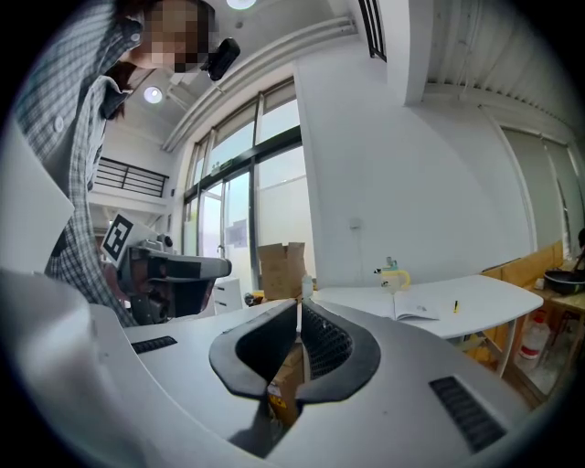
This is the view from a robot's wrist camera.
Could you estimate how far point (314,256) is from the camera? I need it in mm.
That's 1168 millimetres.

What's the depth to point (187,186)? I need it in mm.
Approximately 3268 millimetres.

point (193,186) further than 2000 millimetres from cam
Yes.

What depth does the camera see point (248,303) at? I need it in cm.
I'd estimate 132 centimetres.

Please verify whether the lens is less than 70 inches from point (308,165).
Yes.

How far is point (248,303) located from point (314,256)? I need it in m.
Looks like 0.87 metres.

